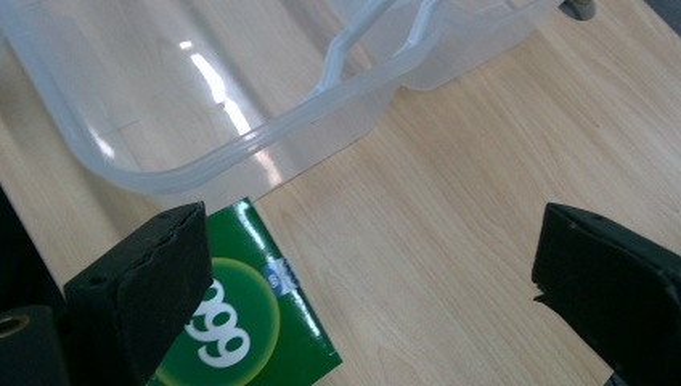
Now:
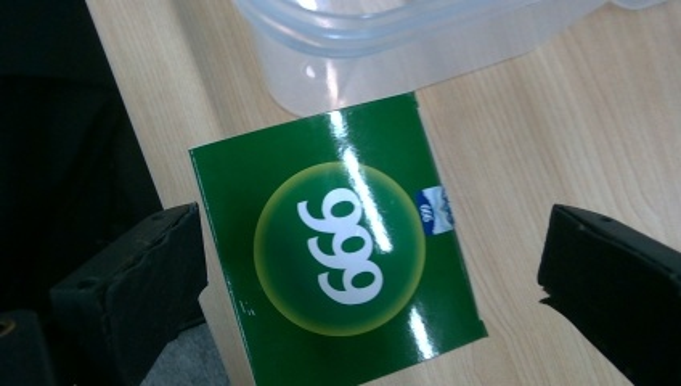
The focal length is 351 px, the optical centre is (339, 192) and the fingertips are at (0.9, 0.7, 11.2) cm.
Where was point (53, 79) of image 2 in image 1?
out of view
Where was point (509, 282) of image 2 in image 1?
[402, 314]
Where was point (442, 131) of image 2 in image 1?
[315, 208]
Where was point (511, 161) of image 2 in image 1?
[377, 217]
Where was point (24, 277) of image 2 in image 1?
out of view
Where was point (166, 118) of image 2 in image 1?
[79, 255]
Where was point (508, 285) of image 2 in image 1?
[401, 317]
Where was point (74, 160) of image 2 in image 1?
out of view
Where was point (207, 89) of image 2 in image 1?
[113, 222]
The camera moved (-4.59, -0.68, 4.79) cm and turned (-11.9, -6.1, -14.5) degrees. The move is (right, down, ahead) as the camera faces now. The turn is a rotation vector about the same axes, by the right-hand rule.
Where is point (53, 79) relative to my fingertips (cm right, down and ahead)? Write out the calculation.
Match in image 1: out of view, so can't triangulate
Depth ≈ 19.5 cm
Right of the camera ≈ -16.1 cm
Down from the camera ≈ -6.4 cm
Offset = (right, down, depth) − fingertips = (-16.1, -6.4, 19.5) − (0.9, 0.7, 11.2) = (-17.0, -7.1, 8.3) cm
Would the fingertips close on that exact spot? no
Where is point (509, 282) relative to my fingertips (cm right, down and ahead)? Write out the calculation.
Match in image 1: (402, 314)
Lens distortion: small
Without the rotation = (402, 314) rotated by (11.9, 6.1, 14.5) degrees = (414, 255)
Disparity in x = 414 − 509 = -95 px
Pixels from centre = 414 − 339 = 75 px
Depth = (focal length × move right − pixels from centre × move ahead) / disparity = (351 × (-4.59) − 75 × 4.79) / (-95) = (-1611.09 − 359.25) / (-95) = -1970.34 / (-95) = 20.7 cm
Right of the camera = (x − centre x) × depth / focal length = (509 − 339) × 20.7 / 351 = 10.0 cm
Down from the camera = (y − centre y) × depth / focal length = (282 − 192) × 20.7 / 351 = 5.3 cm
Offset = (right, down, depth) − fingertips = (10.0, 5.3, 20.7) − (0.9, 0.7, 11.2) = (9.1, 4.6, 9.5) cm
Would the fingertips close on that exact spot? no
